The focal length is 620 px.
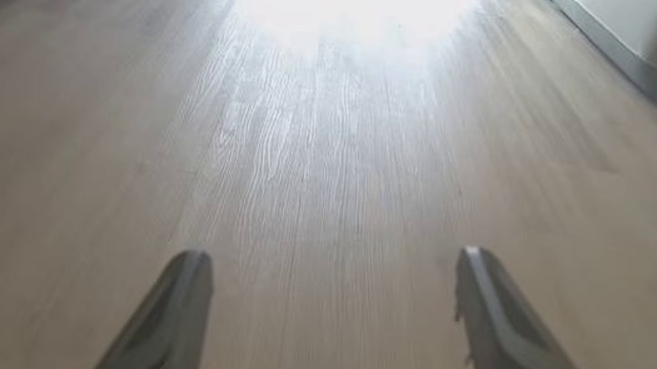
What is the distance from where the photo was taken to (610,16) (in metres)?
2.032

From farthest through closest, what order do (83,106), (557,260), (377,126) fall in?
1. (377,126)
2. (83,106)
3. (557,260)

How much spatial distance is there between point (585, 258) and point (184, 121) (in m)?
0.792

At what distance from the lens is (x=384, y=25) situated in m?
1.970

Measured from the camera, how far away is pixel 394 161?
1.225m

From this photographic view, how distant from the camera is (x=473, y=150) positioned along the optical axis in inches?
52.51

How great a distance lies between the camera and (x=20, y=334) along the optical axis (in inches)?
28.41

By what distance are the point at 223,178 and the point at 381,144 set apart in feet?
1.210

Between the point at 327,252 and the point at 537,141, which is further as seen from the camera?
the point at 537,141

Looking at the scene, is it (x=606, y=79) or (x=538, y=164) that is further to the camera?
(x=606, y=79)

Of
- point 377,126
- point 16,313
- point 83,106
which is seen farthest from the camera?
point 377,126

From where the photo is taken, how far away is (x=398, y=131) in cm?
134.7

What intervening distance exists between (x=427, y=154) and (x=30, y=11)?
1048mm

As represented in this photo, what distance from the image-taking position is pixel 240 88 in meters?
1.389

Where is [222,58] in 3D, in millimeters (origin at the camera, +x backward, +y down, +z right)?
(-1505, -309, -260)

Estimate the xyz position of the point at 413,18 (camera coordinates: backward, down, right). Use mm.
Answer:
(-2106, -576, 292)

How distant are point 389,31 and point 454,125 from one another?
631 millimetres

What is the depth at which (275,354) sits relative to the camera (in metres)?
0.762

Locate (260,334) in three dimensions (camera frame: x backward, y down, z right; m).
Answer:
(-0.786, 0.193, -0.087)

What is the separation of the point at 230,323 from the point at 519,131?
93.7 cm

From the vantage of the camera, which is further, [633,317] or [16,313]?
[633,317]

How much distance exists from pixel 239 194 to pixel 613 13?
1594 mm

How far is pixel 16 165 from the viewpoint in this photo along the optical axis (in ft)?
3.266
